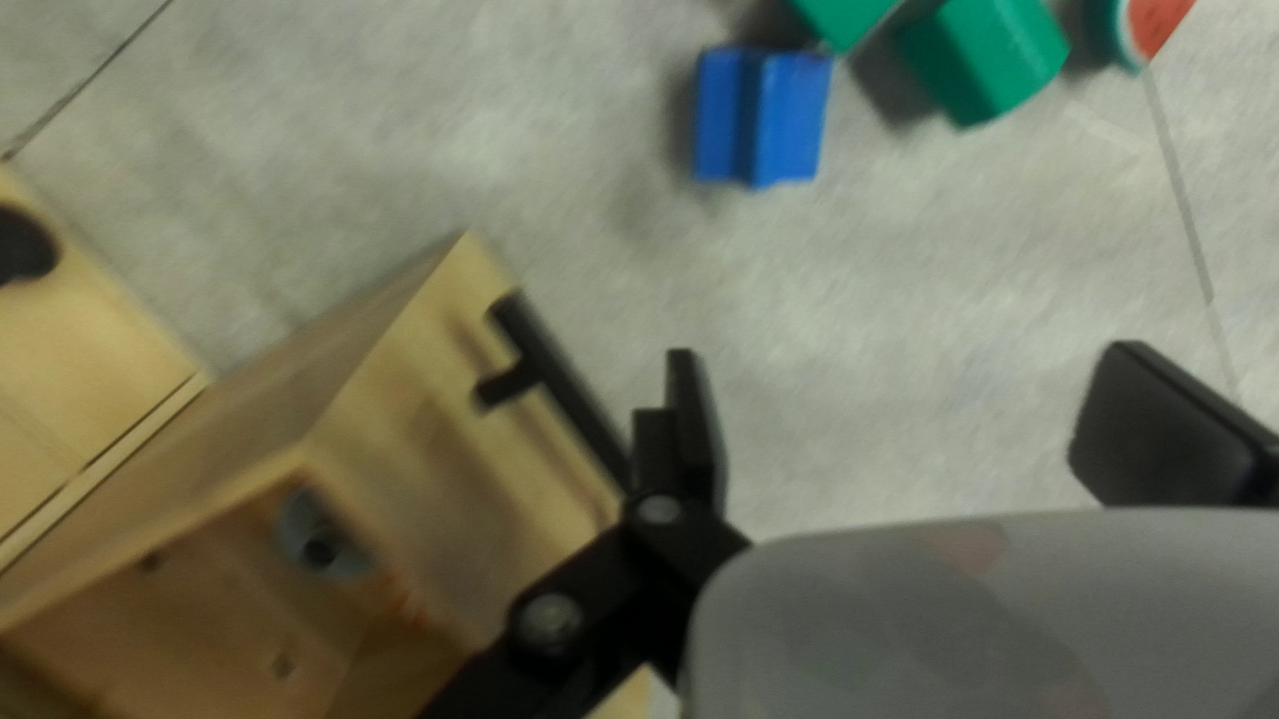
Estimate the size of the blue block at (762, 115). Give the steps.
True span ~ 4.3 cm
Edges: (758, 188), (766, 51)
Span in pixels = sqrt((766 - 758)**2 + (188 - 51)**2) = 137 px
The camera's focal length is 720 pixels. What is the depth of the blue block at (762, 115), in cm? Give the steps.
Depth = focal length * true span / span in pixels = 720 * 4.3 / 137 = 22.6 cm
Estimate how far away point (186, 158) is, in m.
0.299
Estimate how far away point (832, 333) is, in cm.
31.0
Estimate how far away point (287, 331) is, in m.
0.337
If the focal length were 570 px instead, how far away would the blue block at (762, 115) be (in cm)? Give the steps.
Depth = focal length * true span / span in pixels = 570 * 4.3 / 137 = 17.9 cm
